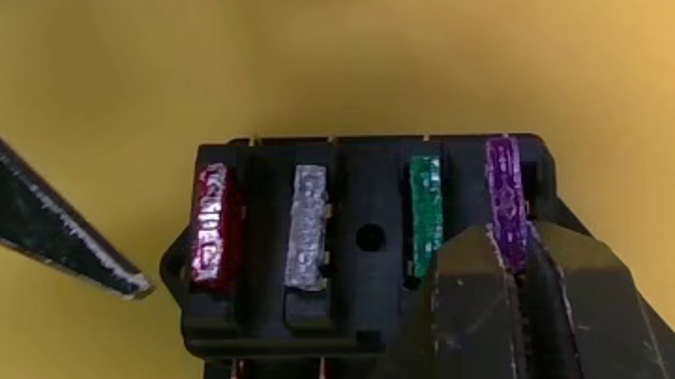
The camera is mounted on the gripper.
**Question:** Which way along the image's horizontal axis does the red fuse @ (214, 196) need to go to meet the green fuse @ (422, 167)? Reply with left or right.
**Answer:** right

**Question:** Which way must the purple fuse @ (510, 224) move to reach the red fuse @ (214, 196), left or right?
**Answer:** left

